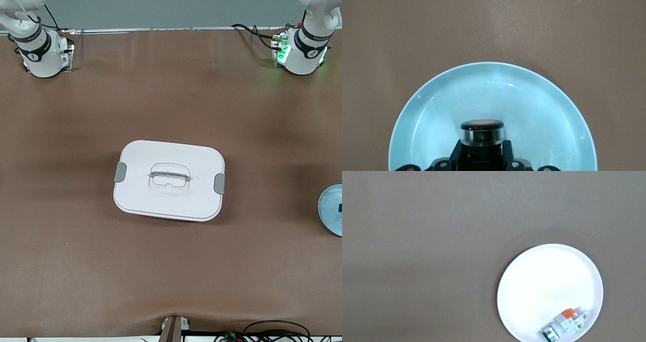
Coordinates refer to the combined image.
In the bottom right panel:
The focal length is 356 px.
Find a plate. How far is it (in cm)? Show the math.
Pixel: (543, 284)
Opposite edges: (497, 296), (603, 296)
Size in pixels = 603 − 497 = 106 px
Real size ≈ 18.7 cm
Depth = focal length × real size / size in pixels = 356 × 18.7 / 106 = 62.8 cm
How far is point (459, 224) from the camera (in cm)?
60.0
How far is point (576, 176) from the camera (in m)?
0.586
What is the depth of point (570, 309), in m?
0.627
